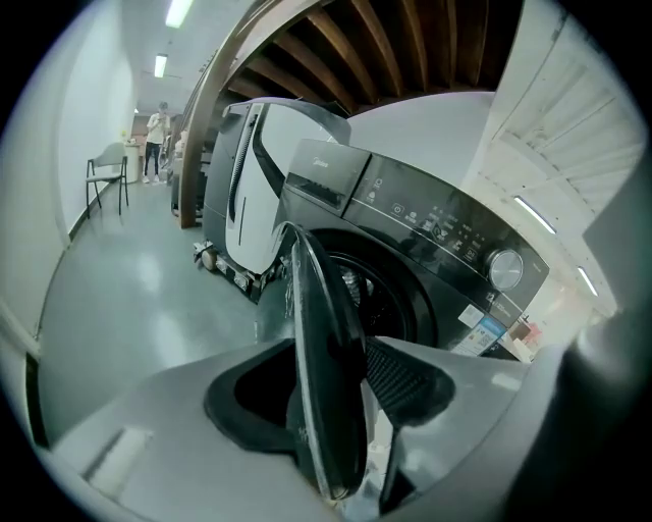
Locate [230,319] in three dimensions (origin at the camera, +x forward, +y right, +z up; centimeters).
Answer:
(72.7, -53.1, -30.6)

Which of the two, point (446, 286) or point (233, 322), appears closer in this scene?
point (446, 286)

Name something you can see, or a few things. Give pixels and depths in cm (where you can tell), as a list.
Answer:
- door [326,348]
- white appliance [266,185]: 55.5 cm

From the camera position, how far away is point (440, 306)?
0.220 metres

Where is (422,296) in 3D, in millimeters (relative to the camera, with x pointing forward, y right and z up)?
(234, 159, -56)

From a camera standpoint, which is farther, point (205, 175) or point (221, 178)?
point (205, 175)

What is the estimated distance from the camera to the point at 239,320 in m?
0.745

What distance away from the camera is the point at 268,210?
593mm

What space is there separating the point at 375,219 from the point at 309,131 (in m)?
0.507

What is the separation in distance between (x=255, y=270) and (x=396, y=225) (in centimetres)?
68.4

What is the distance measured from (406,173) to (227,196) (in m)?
0.748

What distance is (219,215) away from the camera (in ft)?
2.232

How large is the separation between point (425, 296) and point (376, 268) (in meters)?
0.097

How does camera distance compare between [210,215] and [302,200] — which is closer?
[302,200]

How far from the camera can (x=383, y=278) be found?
10.57 inches

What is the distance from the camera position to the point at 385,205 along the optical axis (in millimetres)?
237

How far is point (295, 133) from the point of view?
471 mm

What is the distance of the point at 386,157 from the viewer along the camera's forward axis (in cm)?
22.0
